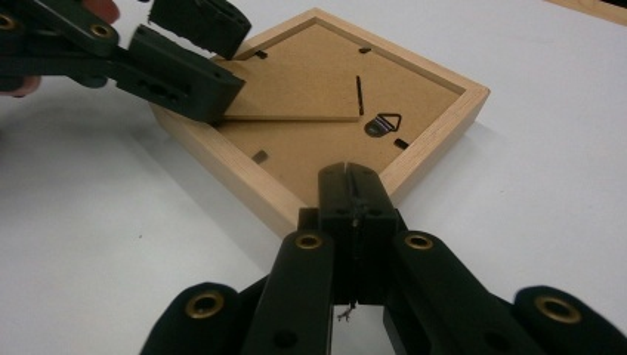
Does the spot at 340,224 lie farther from the camera than the spot at 423,65? Answer yes or no.
no

How far from the camera would you say the spot at 531,237 is? A rough figure will do.
about 0.14 m

Find the distance between the spot at 136,40 and the spot at 382,222. A rough figure will do.
about 0.09 m

The spot at 198,37 or the spot at 79,67, which one's closer?
the spot at 79,67

What's the distance from my viewpoint to the spot at 136,40? A rough figure will do.
about 0.10 m

In this picture, how far from the camera is the spot at 382,222? A rough figure will do.
about 0.07 m

